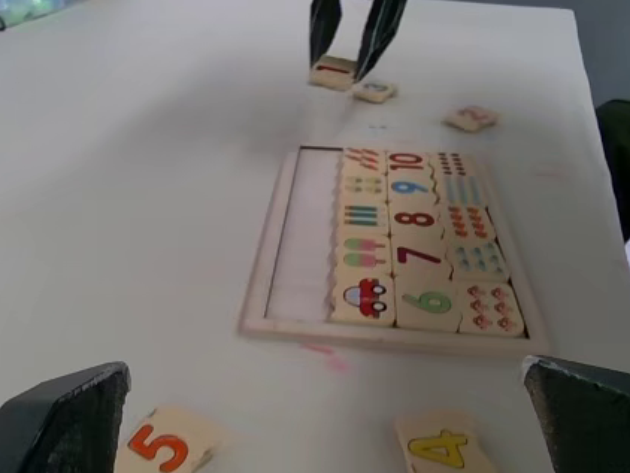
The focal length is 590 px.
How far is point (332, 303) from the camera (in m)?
0.267
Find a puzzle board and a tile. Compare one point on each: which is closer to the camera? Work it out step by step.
Puzzle board: at (387, 251), depth ≈ 29.9 cm
Tile: at (450, 469), depth ≈ 19.7 cm
Compare the depths: 19.7 < 29.9
Closer: tile
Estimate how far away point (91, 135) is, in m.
0.421
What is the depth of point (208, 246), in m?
0.310
